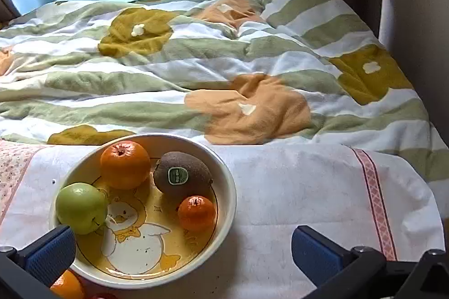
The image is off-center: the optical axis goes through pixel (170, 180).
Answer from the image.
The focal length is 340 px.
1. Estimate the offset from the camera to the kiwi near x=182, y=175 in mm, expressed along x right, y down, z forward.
(2, 28, 347)
